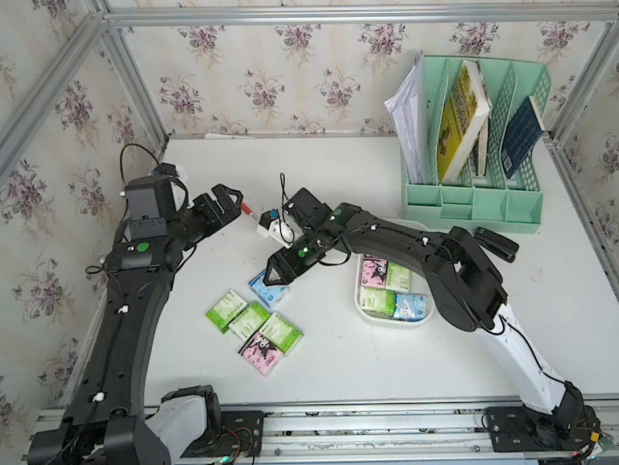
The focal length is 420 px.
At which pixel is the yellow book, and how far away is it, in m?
(457, 145), 0.996 m
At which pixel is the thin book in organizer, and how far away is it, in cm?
(482, 148), 105.3 cm
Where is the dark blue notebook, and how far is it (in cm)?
(517, 143), 108.7 cm
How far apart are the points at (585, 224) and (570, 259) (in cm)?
13.4
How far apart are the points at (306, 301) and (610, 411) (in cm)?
62.3
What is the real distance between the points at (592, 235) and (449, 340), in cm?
48.1
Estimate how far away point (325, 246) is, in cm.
73.9
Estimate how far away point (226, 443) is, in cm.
73.5
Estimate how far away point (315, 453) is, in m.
0.74
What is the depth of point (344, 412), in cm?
78.0
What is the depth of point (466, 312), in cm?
57.2
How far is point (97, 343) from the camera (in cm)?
45.3
